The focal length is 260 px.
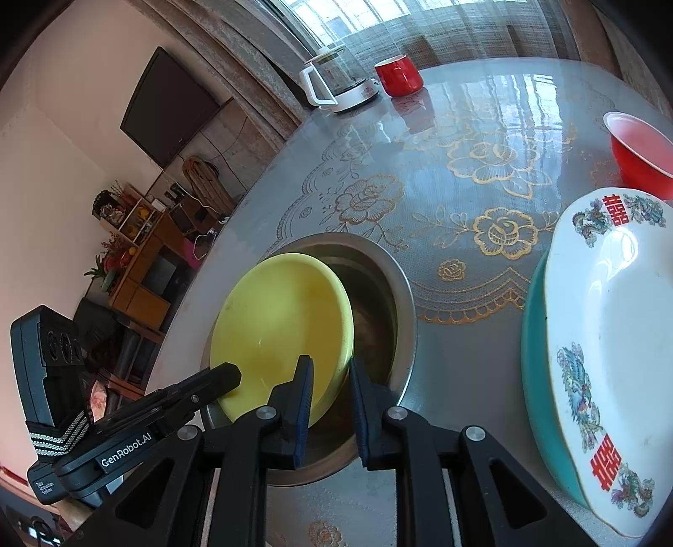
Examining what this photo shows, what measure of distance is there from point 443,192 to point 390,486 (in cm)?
25.0

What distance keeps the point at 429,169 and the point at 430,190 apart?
40 millimetres

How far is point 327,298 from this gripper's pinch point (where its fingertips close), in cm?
4.9

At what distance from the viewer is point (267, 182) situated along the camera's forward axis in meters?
0.497

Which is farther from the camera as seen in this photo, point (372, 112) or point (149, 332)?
point (149, 332)

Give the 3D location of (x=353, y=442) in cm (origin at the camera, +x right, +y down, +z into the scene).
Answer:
(1.0, 6.7, 10.3)

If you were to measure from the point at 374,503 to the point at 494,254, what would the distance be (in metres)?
0.191

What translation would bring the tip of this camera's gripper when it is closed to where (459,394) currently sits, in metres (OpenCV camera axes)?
(0.075, 0.024, 0.004)

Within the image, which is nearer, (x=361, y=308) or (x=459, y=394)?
(x=459, y=394)

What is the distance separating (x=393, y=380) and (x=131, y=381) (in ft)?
9.478

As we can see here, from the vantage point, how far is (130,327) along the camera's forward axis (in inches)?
76.50

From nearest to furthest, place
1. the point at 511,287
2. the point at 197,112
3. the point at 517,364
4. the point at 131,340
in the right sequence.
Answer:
1. the point at 517,364
2. the point at 511,287
3. the point at 197,112
4. the point at 131,340

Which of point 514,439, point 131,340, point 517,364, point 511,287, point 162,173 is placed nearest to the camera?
point 514,439

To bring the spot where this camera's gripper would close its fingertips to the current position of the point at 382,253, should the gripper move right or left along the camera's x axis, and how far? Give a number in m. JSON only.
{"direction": "right", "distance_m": 0.029}

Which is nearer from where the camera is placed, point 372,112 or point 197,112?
point 372,112

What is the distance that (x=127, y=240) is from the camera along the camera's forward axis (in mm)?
2098

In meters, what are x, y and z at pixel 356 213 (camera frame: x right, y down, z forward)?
(0.028, -0.089, 0.275)

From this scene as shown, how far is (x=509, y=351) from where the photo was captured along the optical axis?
0.128m

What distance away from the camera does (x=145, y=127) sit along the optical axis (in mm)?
1212

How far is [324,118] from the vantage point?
0.582 m

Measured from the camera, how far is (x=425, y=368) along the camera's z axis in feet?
0.504

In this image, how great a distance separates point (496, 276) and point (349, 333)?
4.61 inches

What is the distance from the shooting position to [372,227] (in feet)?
0.817

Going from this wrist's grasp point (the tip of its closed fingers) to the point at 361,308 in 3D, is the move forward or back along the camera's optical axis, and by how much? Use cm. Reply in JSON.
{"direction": "forward", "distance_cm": 4.4}

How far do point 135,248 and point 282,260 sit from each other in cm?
289.3

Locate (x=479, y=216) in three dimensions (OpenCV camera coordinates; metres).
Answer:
(0.127, -0.067, 0.188)

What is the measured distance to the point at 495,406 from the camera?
0.382 feet
